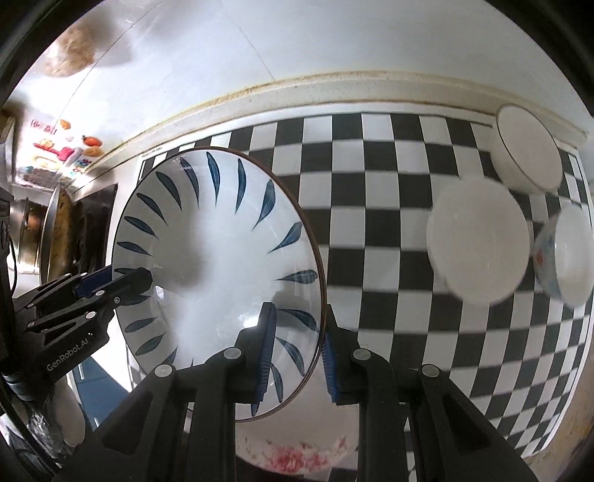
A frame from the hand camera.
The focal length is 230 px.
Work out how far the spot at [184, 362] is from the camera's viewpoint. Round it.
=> Estimated at 15 cm.
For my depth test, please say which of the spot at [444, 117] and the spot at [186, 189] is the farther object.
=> The spot at [444, 117] is more distant.
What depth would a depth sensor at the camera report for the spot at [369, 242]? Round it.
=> About 26 cm.
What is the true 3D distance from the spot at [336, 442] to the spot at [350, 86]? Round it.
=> Somewhere around 49 cm.
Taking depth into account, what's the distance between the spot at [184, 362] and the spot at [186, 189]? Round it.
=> Looks like 13 cm.
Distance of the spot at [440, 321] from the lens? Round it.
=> It's roughly 23 cm from the lens.
